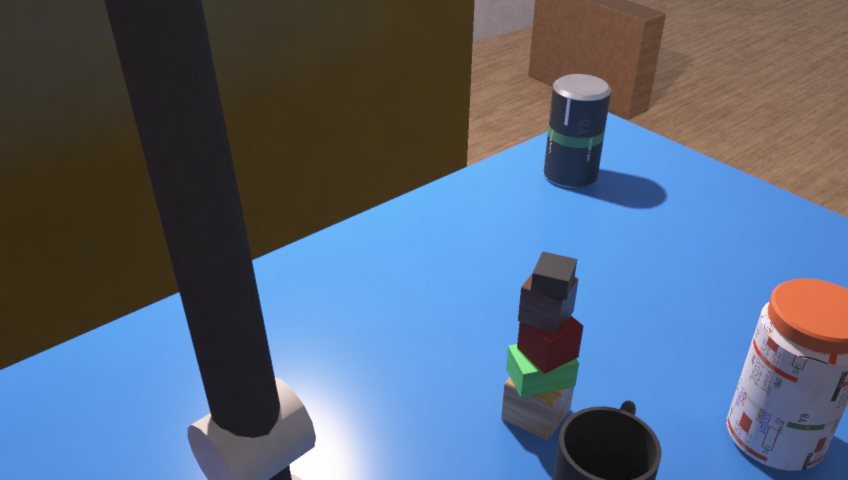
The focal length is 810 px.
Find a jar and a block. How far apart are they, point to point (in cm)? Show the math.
Jar: at (794, 377), depth ≈ 57.9 cm
Block: at (553, 275), depth ≈ 58.5 cm
Offset across the image ≈ 18.6 cm
Depth offset = 58.5 − 57.9 = 0.6 cm
Distance = √(offset across the image² + depth offset²) = √(18.6² + 0.6²) = 18.6 cm
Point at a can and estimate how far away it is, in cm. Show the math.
Location: (576, 130)
Edges: (566, 187), (584, 74)
Apparent size = √((584 − 566)² + (187 − 74)²) = 114 px
Real size ≈ 13.2 cm
Distance = focal length × real size / apparent size = 810 × 13.2 / 114 = 93.8 cm
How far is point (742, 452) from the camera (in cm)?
64.9
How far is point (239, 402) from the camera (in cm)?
47.6
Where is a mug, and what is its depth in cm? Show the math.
Location: (607, 446)
Edges: (559, 440), (658, 440)
Apparent size = 658 − 559 = 99 px
Real size ≈ 6.6 cm
Distance = focal length × real size / apparent size = 810 × 6.6 / 99 = 54.0 cm
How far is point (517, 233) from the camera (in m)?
0.90
